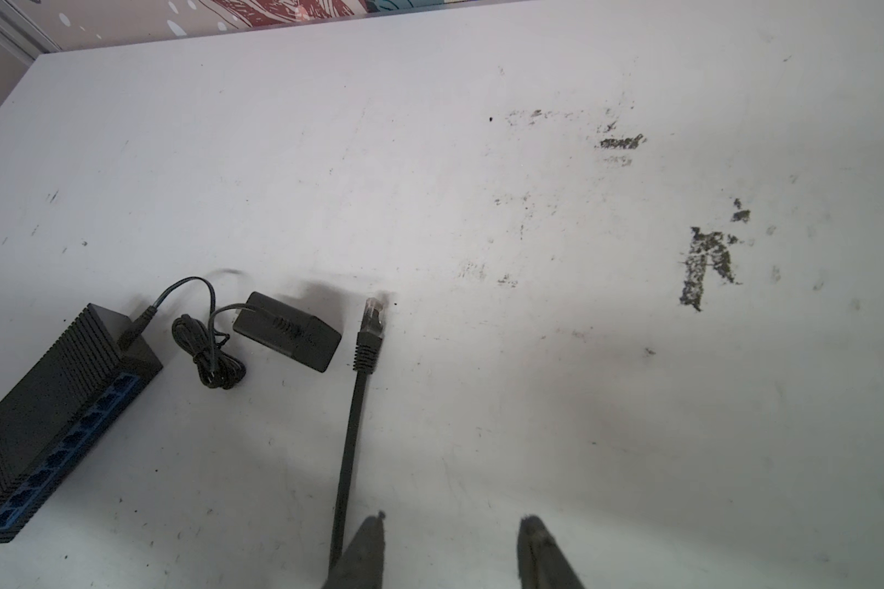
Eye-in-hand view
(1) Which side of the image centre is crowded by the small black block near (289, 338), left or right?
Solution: left
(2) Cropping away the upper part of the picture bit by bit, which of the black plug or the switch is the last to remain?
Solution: the switch
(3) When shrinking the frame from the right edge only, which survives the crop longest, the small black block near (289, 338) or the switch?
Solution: the switch
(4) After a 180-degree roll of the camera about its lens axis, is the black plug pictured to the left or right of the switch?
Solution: left
